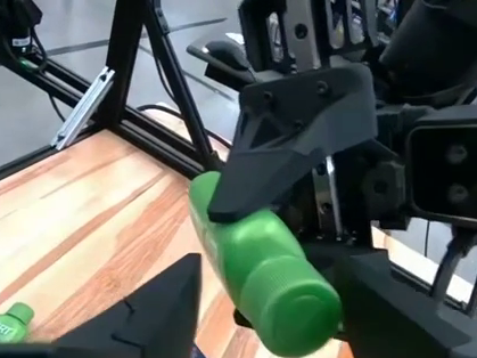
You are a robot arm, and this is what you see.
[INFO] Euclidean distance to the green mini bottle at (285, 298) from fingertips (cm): 2.2
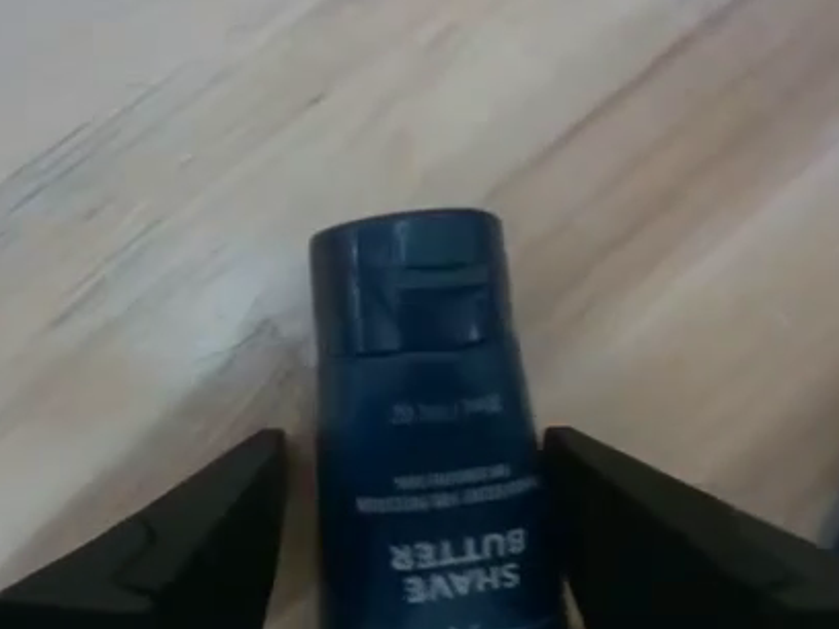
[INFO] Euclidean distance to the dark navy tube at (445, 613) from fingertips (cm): 3.3
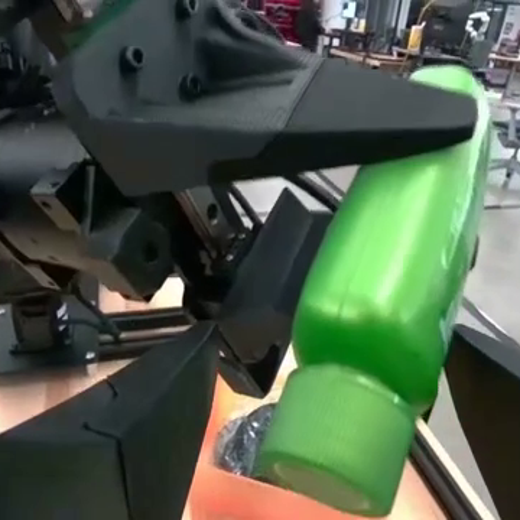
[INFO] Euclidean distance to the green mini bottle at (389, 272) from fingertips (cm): 3.5
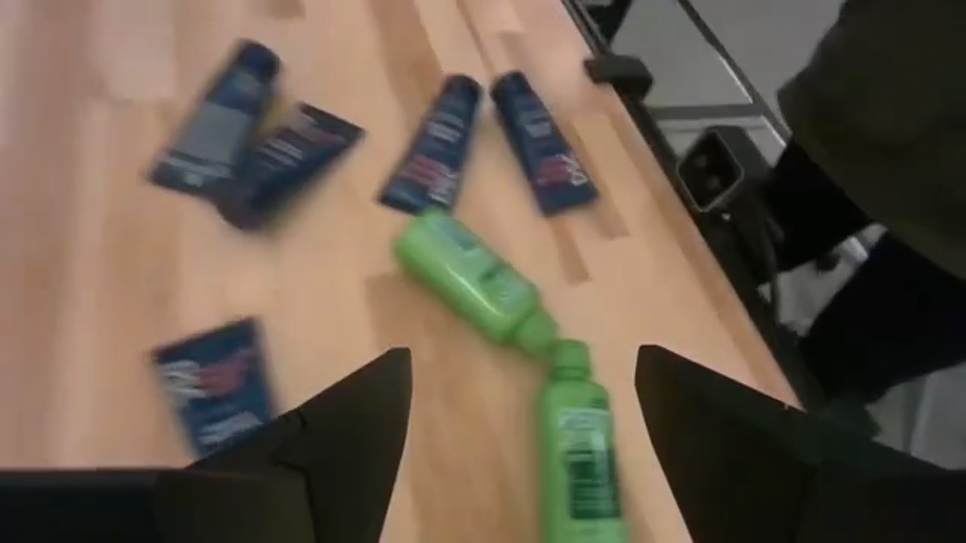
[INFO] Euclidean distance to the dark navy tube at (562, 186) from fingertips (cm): 23.2
